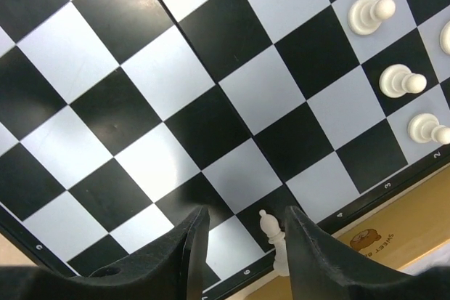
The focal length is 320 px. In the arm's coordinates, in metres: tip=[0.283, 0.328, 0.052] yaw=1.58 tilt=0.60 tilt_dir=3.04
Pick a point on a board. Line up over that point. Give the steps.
Board: pixel (131, 110)
Where the gripper would land: (243, 194)
Gap right in the picture ~ -0.055 m
Gap up in the picture ~ 0.046 m
Picture right, in the arm's axes = (cos(yaw), sin(yaw)) = (cos(1.58), sin(1.58)) = (-0.009, 1.000)
Picture up, in the arm's axes = (-sin(yaw), cos(yaw)) = (-1.000, -0.009)
Move = gap right * picture right + gap up * picture up = -0.055 * (-0.009, 1.000) + 0.046 * (-1.000, -0.009) = (-0.046, -0.055) m
New position = tip + move = (0.283, 0.328) + (-0.046, -0.055) = (0.237, 0.273) m
Distance to move = sqrt((-0.046)**2 + (-0.055)**2) = 0.072 m
Already lined up (within 0.02 m)? 0.072 >= 0.02, so no
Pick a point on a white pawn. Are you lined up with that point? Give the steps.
White pawn: pixel (362, 16)
Where the gripper would land: (243, 194)
Gap right in the picture ~ 0.054 m
Gap up in the picture ~ 0.088 m
Picture right, in the arm's axes = (cos(yaw), sin(yaw)) = (cos(1.58), sin(1.58)) = (-0.009, 1.000)
Picture up, in the arm's axes = (-sin(yaw), cos(yaw)) = (-1.000, -0.009)
Move = gap right * picture right + gap up * picture up = 0.054 * (-0.009, 1.000) + 0.088 * (-1.000, -0.009) = (-0.088, 0.053) m
New position = tip + move = (0.283, 0.328) + (-0.088, 0.053) = (0.195, 0.381) m
Distance to move = sqrt((-0.088)**2 + 0.053**2) = 0.103 m
Lined up (within 0.02 m)? 0.103 >= 0.02, so no
